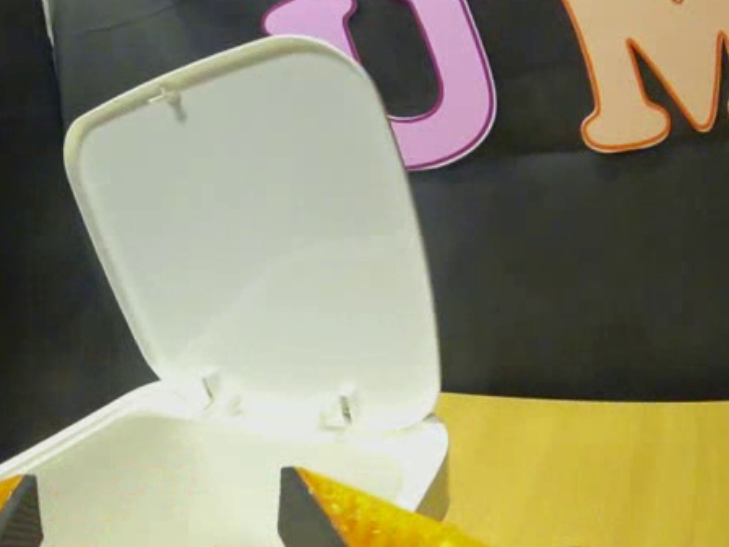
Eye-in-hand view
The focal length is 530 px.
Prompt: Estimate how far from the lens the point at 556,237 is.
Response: Approximately 65.3 centimetres.

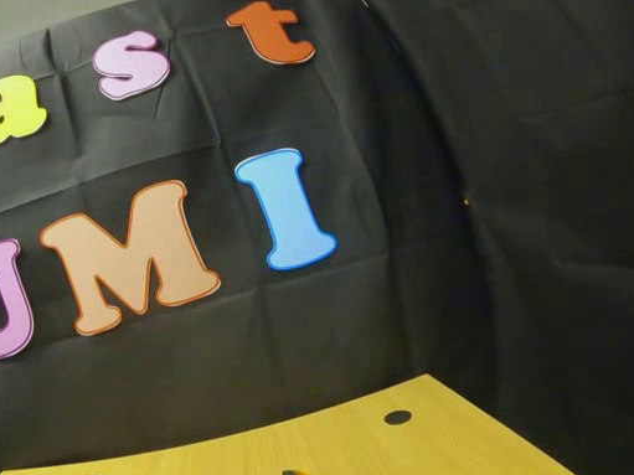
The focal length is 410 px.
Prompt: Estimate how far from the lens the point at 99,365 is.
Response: Approximately 78.4 centimetres.

